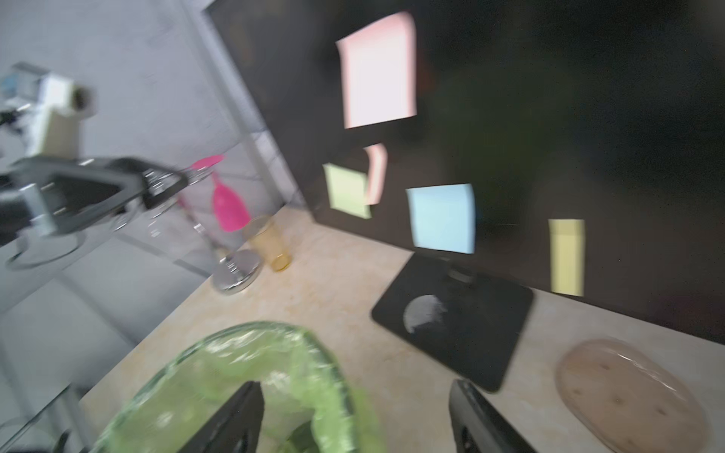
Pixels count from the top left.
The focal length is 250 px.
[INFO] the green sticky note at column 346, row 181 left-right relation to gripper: left
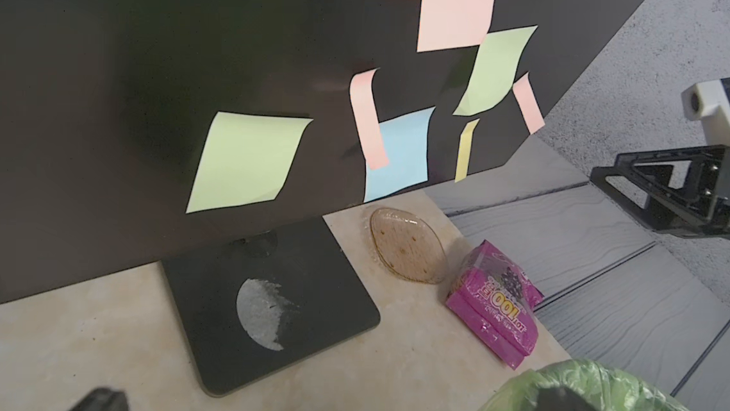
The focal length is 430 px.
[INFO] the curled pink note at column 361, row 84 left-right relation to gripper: right
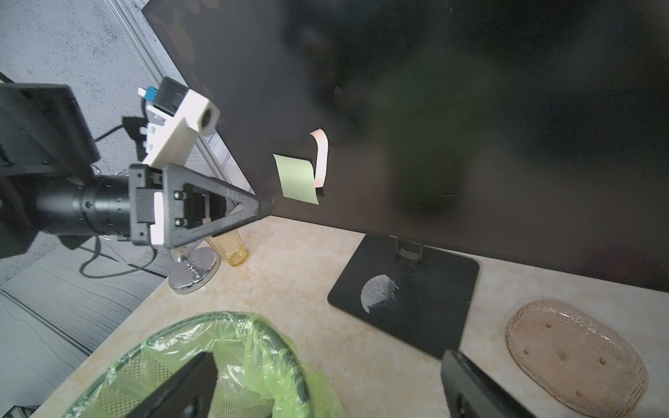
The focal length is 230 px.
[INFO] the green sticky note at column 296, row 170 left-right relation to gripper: left
